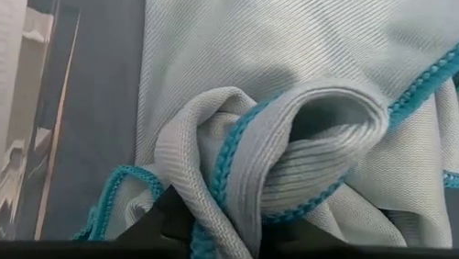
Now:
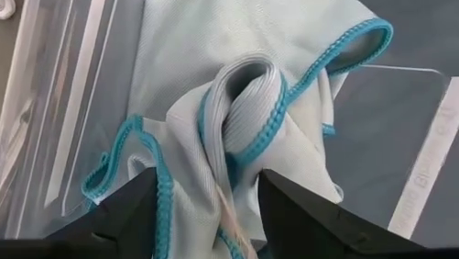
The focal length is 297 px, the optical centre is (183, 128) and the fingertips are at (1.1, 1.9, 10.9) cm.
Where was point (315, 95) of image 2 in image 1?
[430, 120]
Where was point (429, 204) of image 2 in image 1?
out of view
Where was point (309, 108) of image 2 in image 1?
[419, 145]
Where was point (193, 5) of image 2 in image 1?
out of view
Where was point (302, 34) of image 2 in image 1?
[402, 22]
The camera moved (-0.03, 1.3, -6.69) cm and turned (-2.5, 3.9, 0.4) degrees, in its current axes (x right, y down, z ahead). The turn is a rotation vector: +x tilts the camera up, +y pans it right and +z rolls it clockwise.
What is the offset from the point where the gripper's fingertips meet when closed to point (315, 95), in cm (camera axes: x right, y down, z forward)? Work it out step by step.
In image 1: (430, 120)
Lens distortion: small
Without the rotation = (430, 120) rotated by (2.5, -3.9, -0.4) degrees = (398, 106)
Disparity in x = 398 − 315 = 83 px
Pixels from centre = 398 − 183 = 215 px
Depth = (focal length × move right − pixels from centre × move ahead) ÷ disparity = (297 × (-0.03) − 215 × (-6.69)) ÷ 83 = (-8.91 − (-1438.35)) ÷ 83 = 1429.44 ÷ 83 = 17.2 cm
Right of the camera = (x − centre x) × depth ÷ focal length = (315 − 183) × 17.2 ÷ 297 = 7.6 cm
Down from the camera = (y − centre y) × depth ÷ focal length = (95 − 128) × 17.2 ÷ 297 = -1.9 cm
Offset = (right, down, depth) − fingertips = (7.6, -1.9, 17.2) − (1.1, 1.9, 10.9) = (6.5, -3.8, 6.3) cm
Between the fingers? no
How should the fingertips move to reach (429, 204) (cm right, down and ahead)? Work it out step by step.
In image 1: out of view, so can't triangulate
Depth by eye ≈ 13.0 cm
Right of the camera ≈ 10.9 cm
Down from the camera ≈ 3.4 cm
Offset = (right, down, depth) − fingertips = (10.9, 3.4, 13.0) − (1.1, 1.9, 10.9) = (9.8, 1.5, 2.1) cm
Between the fingers? no
